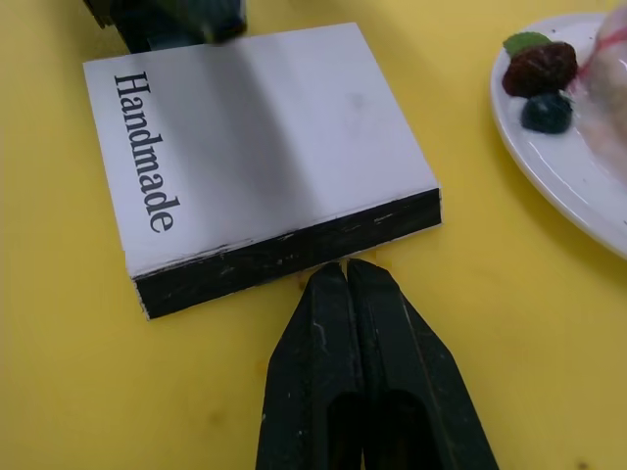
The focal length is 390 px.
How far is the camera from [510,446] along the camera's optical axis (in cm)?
8.4

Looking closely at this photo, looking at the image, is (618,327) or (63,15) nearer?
(618,327)

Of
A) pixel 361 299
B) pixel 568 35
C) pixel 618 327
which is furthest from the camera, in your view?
pixel 568 35

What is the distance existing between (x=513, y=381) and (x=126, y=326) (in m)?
0.09

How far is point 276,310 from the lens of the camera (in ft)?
0.31

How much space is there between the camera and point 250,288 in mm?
97

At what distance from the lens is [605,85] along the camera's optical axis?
10.8 centimetres

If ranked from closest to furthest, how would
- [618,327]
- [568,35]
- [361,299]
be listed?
[361,299] < [618,327] < [568,35]

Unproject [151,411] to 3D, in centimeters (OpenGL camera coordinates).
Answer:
(-3.5, -3.8, -8.2)

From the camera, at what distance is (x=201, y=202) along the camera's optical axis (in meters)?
0.10

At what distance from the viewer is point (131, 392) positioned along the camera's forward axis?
83 mm

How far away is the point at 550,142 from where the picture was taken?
11.4 cm

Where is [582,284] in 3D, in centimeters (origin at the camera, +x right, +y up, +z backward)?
(7.6, -1.4, -10.6)

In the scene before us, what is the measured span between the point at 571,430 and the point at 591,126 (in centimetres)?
8.4

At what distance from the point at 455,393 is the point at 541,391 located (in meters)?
0.04

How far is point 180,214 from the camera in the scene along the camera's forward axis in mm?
93

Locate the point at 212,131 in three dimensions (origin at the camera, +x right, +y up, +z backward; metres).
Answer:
(-0.027, 0.028, -0.103)

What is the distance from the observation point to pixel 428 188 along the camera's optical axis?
10.3cm

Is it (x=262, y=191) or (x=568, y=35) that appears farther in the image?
(x=568, y=35)

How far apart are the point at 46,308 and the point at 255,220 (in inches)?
2.12

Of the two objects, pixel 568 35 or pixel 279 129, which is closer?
pixel 279 129

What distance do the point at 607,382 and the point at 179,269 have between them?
10.8cm
